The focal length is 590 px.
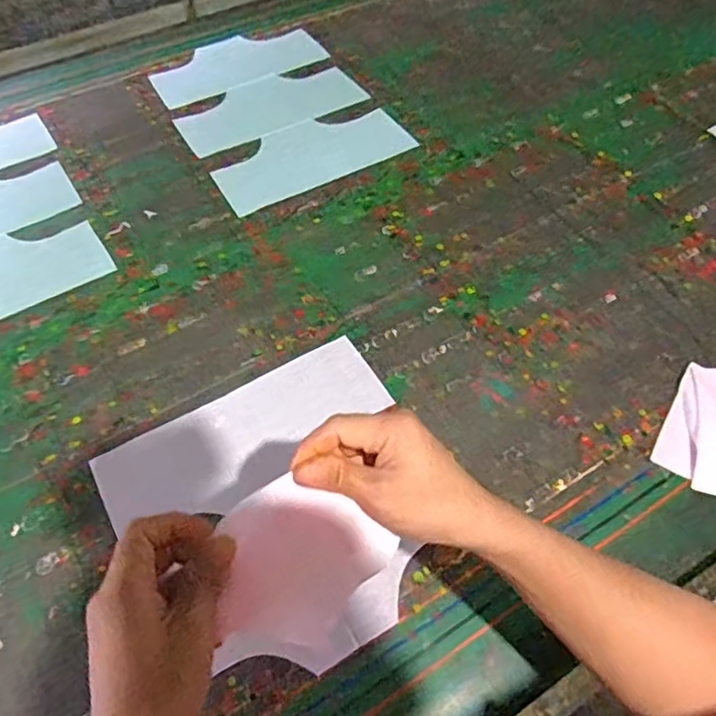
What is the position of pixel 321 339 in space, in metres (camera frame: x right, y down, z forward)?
(-0.045, -0.022, 0.722)

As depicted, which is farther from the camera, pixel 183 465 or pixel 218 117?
pixel 218 117

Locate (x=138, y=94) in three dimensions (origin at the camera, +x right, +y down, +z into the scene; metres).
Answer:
(-0.378, -0.452, 1.020)

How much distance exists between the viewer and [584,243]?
2.625 feet

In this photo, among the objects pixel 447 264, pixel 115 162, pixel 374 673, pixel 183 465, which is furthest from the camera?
pixel 115 162

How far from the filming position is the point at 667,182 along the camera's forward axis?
884mm

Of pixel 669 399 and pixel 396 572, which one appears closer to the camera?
pixel 396 572

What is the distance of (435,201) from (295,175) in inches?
8.68

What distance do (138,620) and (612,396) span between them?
0.549 m

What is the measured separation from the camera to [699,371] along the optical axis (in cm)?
67.3

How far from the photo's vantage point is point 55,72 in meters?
1.071

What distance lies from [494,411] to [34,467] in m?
0.501

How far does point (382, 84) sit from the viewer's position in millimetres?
1033

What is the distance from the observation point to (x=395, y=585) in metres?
0.549

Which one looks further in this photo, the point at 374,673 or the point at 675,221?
the point at 675,221

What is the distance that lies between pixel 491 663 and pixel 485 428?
9.07 inches

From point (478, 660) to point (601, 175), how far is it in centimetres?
69.8

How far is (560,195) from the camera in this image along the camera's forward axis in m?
0.859

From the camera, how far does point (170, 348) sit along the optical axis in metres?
0.716

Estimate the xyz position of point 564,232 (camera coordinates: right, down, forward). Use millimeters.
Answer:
(283, -172, 812)

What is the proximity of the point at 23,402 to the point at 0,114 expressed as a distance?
59.0 cm

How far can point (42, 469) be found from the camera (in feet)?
2.071

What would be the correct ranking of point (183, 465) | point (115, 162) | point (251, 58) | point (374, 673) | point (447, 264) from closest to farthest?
point (374, 673) → point (183, 465) → point (447, 264) → point (115, 162) → point (251, 58)
